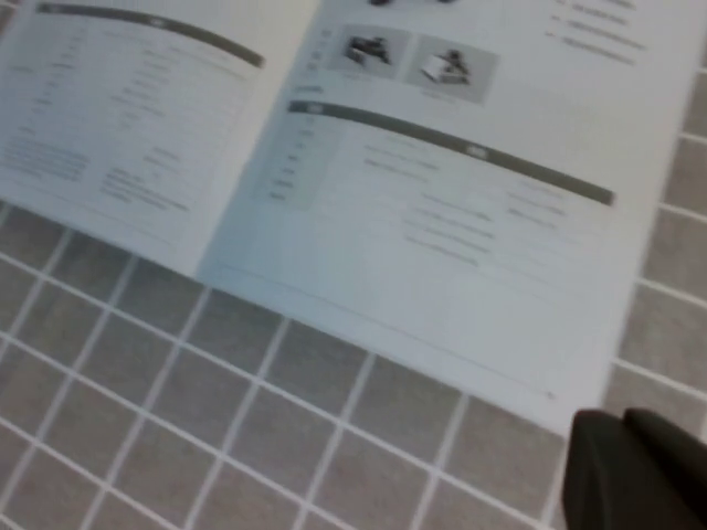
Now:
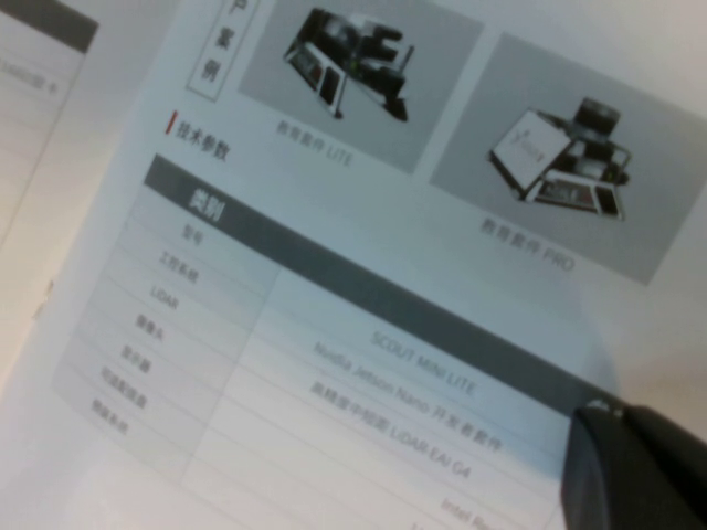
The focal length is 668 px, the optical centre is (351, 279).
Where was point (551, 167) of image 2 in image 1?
[443, 71]
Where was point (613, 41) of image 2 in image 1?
[458, 33]
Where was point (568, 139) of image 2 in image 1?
[446, 62]
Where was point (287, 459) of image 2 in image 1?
[358, 189]
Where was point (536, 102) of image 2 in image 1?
[433, 51]
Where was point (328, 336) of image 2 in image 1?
[369, 142]
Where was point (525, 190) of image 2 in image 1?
[436, 80]
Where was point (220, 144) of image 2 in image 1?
[319, 88]
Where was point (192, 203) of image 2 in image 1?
[309, 110]
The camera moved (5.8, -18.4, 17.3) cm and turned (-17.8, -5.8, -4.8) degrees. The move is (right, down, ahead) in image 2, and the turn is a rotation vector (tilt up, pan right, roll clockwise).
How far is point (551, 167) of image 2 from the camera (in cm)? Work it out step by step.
In image 1: (443, 71)
Lens distortion: small
With the camera's turn undone = (443, 71) rotated by (17.8, 5.8, 4.8) degrees = (566, -185)
Disparity in y = -185 − 167 = -352 px
Pixels from centre = -185 − 279 = -464 px
Depth = (focal length × move down − pixels from centre × move ahead) / disparity = (668 × (-18.4) − (-464) × 17.3) / (-352) = (-12291.2 − (-8027.2)) / (-352) = -4264 / (-352) = 12.1 cm
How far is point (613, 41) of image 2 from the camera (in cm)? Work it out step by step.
In image 1: (458, 33)
Lens distortion: small
With the camera's turn undone = (458, 33) rotated by (17.8, 5.8, 4.8) degrees = (592, -238)
Disparity in y = -238 − 41 = -279 px
Pixels from centre = -238 − 279 = -517 px
Depth = (focal length × move down − pixels from centre × move ahead) / disparity = (668 × (-18.4) − (-517) × 17.3) / (-279) = (-12291.2 − (-8944.1)) / (-279) = -3347.1 / (-279) = 12.0 cm
